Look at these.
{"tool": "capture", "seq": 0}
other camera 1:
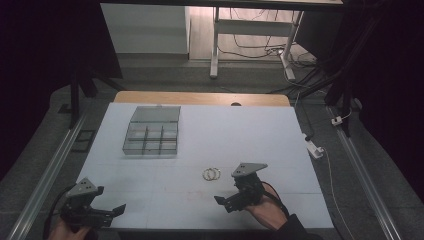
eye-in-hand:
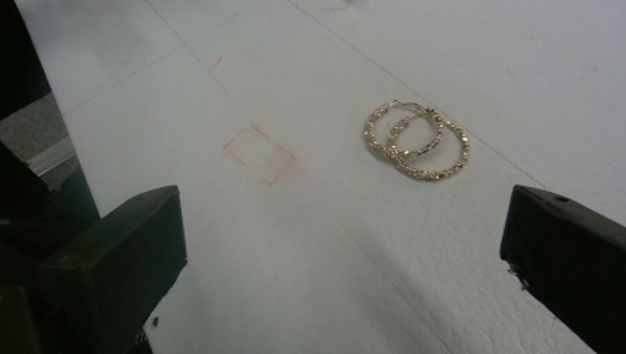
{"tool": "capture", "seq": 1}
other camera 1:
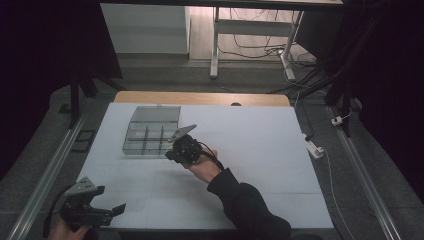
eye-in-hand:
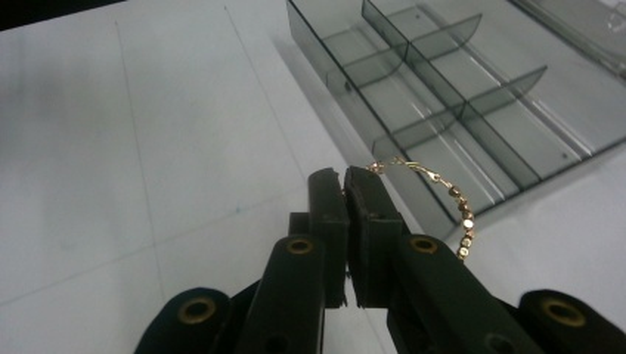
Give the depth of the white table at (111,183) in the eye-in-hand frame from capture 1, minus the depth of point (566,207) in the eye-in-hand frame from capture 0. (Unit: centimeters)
12.4 cm.
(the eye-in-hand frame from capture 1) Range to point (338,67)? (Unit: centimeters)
~17.7 cm.
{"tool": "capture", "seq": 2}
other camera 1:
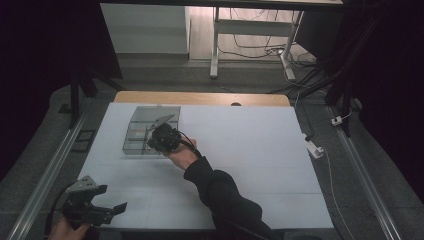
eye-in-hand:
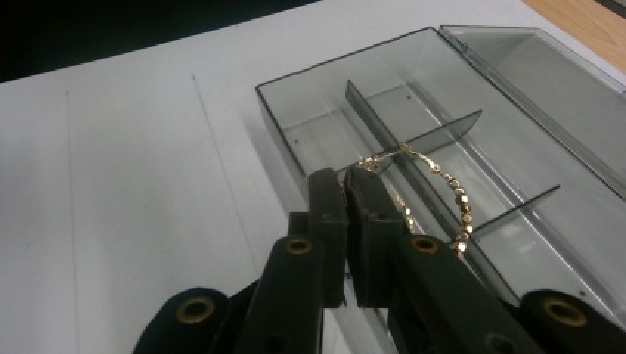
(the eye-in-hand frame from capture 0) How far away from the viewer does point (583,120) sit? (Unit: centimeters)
~17.9 cm.
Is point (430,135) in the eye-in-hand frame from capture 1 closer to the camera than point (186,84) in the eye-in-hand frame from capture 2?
Yes.
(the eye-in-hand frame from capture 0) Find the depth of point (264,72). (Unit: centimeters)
~23.2 cm.
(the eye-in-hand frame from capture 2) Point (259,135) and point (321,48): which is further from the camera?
Point (321,48).
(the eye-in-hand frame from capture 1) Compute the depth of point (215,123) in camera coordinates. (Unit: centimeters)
~21.9 cm.
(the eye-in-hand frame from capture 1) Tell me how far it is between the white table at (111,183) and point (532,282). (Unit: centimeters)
~24.3 cm.
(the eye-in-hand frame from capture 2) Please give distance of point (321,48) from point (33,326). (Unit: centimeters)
~25.6 cm.
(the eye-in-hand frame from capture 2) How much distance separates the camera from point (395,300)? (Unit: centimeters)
~7.2 cm.
